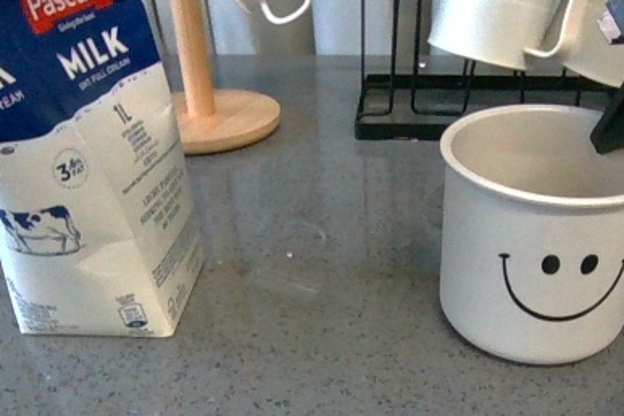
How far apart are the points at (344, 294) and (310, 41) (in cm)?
50.0
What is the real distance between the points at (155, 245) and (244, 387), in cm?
7.4
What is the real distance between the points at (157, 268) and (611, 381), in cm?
20.5
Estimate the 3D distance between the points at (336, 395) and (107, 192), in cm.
12.5
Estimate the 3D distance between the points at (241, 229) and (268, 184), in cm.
6.3
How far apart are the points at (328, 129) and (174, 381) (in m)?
0.328
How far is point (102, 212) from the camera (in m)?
0.257
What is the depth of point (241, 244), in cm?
37.5
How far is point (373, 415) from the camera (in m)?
0.258
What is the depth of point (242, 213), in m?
0.413
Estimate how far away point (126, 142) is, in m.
0.272
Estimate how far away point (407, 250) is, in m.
0.360
